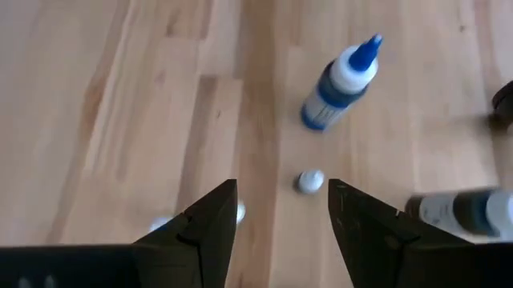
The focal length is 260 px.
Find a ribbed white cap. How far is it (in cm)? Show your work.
Position in the image: (499, 204)
Edge pixels: (499, 192), (499, 231)
Apparent span = 231 − 192 = 39 px
Actual span ≈ 2.5 cm
Depth = focal length × actual span / apparent span = 260 × 2.5 / 39 = 16.7 cm
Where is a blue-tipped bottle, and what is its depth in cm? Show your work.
Position in the image: (349, 72)
Edge pixels: (328, 65), (359, 97)
Apparent span = √((359 − 328)² + (97 − 65)²) = 45 px
Actual span ≈ 3.2 cm
Depth = focal length × actual span / apparent span = 260 × 3.2 / 45 = 18.5 cm
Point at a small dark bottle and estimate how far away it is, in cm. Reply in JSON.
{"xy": [474, 212], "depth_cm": 17.3}
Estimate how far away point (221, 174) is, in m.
0.242
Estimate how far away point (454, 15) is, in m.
0.316
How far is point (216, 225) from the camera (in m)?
0.073
